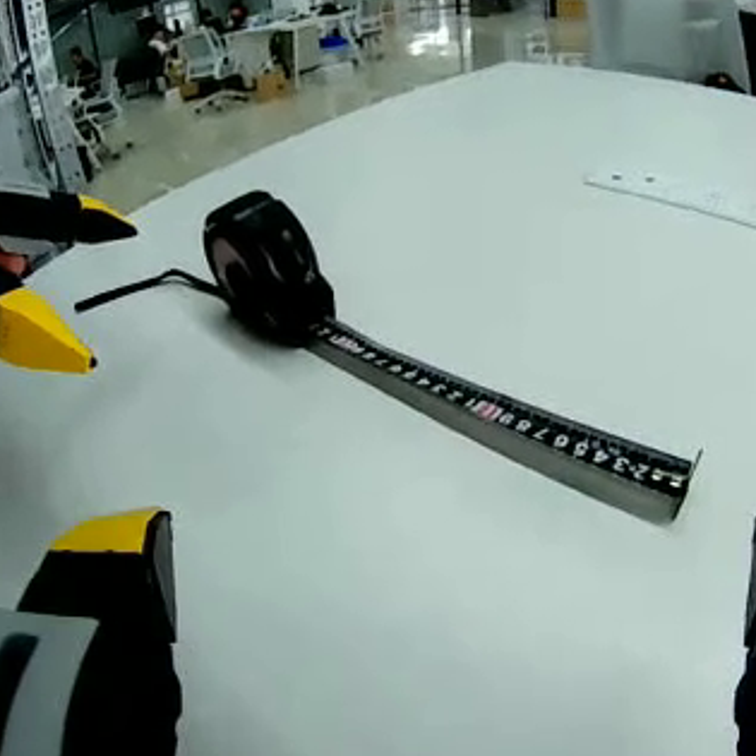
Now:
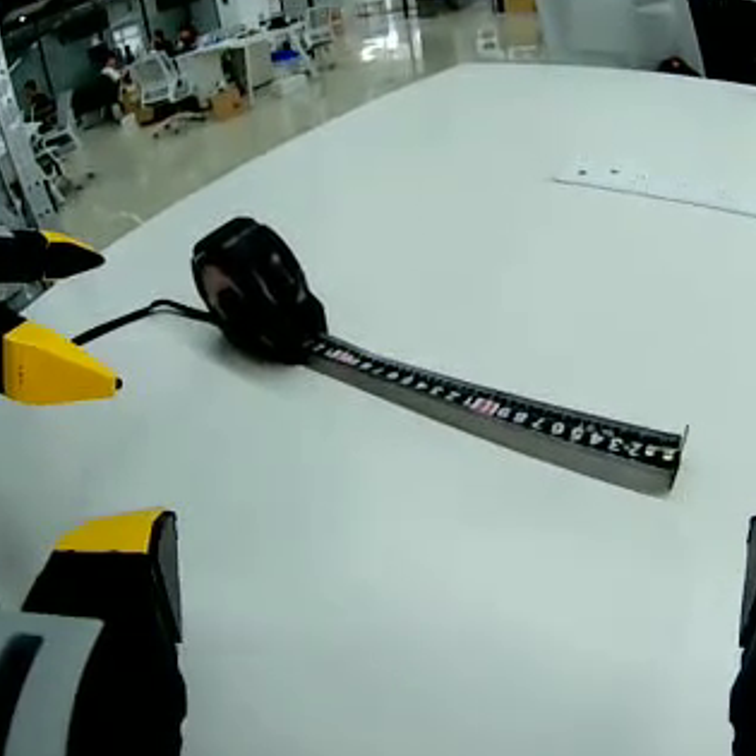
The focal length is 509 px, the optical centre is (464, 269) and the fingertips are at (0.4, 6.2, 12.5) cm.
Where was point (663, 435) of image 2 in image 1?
[672, 459]
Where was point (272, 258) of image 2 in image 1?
[283, 234]
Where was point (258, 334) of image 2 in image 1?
[262, 312]
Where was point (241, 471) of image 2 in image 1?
[230, 453]
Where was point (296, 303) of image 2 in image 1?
[303, 283]
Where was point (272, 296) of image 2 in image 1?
[279, 274]
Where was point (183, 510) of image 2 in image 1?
[177, 510]
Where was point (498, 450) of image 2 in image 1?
[497, 457]
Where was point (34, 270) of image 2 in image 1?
[66, 232]
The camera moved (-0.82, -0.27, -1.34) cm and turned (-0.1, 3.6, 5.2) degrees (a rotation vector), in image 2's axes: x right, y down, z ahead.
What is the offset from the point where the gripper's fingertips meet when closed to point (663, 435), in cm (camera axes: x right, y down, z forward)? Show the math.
Match in image 1: (672, 459)
Lens distortion: too large to triangulate
Depth ≈ 21.8 cm
Right of the camera ≈ 9.4 cm
Down from the camera ≈ 7.8 cm
From the fingertips = (right, down, depth) − fingertips = (9.4, 7.8, 21.8) − (0.4, 6.2, 12.5) = (9.0, 1.6, 9.3) cm
Would the fingertips close on that exact spot? no
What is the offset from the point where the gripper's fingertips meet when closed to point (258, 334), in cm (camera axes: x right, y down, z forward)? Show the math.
Match in image 1: (262, 312)
Lens distortion: too large to triangulate
Depth ≈ 30.5 cm
Right of the camera ≈ -13.2 cm
Down from the camera ≈ 4.2 cm
From the fingertips = (right, down, depth) − fingertips = (-13.2, 4.2, 30.5) − (0.4, 6.2, 12.5) = (-13.6, -2.0, 18.0) cm
Would the fingertips close on that exact spot? no
